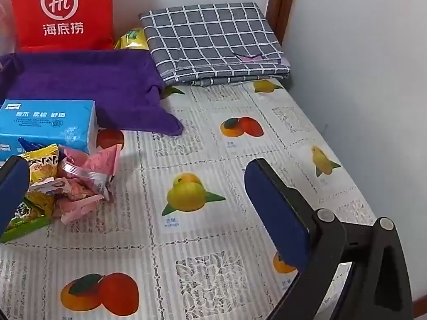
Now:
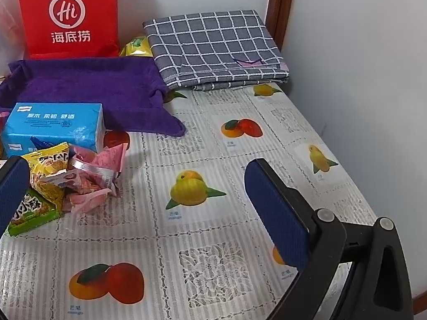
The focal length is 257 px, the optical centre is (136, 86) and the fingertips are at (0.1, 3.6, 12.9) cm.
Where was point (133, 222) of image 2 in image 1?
[127, 230]
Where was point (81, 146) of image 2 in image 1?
[72, 148]
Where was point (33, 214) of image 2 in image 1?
[22, 220]
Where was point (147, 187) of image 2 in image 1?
[142, 191]
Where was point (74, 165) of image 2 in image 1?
[64, 168]
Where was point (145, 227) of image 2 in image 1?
[140, 235]
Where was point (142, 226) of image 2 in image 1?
[136, 234]
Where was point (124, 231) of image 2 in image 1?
[117, 239]
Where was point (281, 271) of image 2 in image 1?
[282, 281]
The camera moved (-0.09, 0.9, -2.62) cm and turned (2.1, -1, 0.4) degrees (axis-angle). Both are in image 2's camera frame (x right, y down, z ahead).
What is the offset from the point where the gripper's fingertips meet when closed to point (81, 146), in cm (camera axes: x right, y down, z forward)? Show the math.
Match in image 1: (72, 148)
Lens distortion: small
Without the rotation = (72, 148) rotated by (-2.1, 1, -0.4) degrees = (77, 158)
Parallax in y = 158 − 146 = 12 px
Pixels from centre = 158 − 86 = 72 px
Depth = (focal length × move down − pixels from centre × move ahead) ÷ parallax = (257 × 0.9 − 72 × (-2.62)) ÷ 12 = (231.3 − (-188.64)) ÷ 12 = 419.94 ÷ 12 = 35.0 cm
Right of the camera ≈ -7.9 cm
Down from the camera ≈ 8.6 cm
Offset = (right, down, depth) − fingertips = (-7.9, 8.6, 35.0) − (0.1, 3.6, 12.9) = (-8.0, 5.0, 22.1) cm
Between the fingers? no
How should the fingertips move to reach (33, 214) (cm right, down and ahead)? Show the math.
Match in image 1: (22, 220)
Lens distortion: too large to triangulate
Depth ≈ 27.7 cm
Right of the camera ≈ -13.1 cm
Down from the camera ≈ 16.3 cm
Offset = (right, down, depth) − fingertips = (-13.1, 16.3, 27.7) − (0.1, 3.6, 12.9) = (-13.2, 12.7, 14.8) cm
Between the fingers? no
